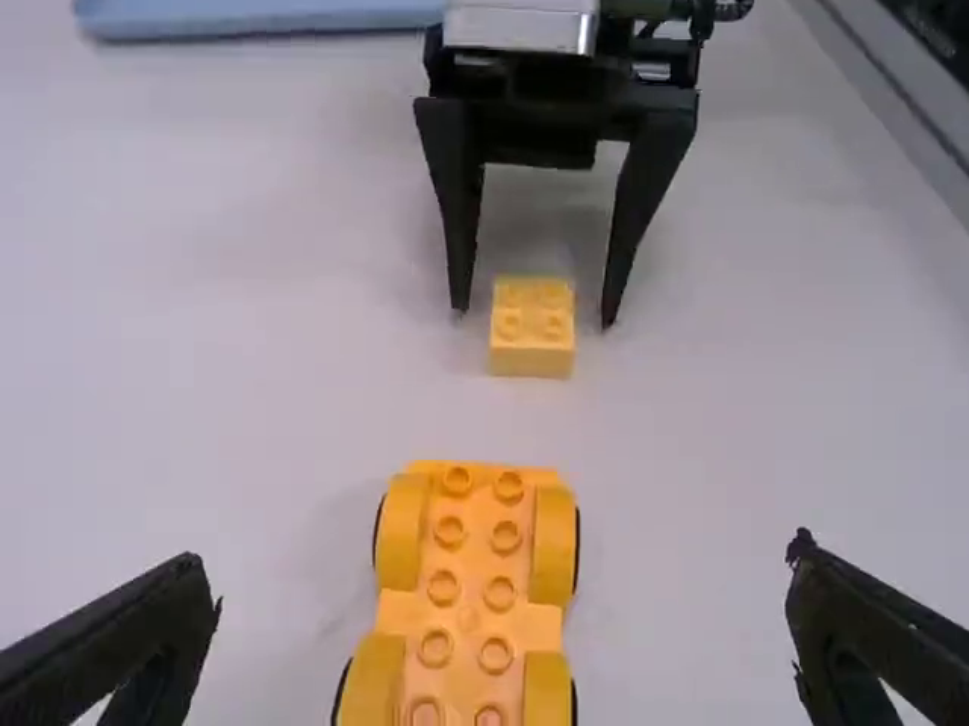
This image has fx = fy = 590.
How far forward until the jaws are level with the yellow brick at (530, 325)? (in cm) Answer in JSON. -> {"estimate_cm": 14.1}
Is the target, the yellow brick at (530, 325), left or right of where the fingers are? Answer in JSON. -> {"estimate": "right"}
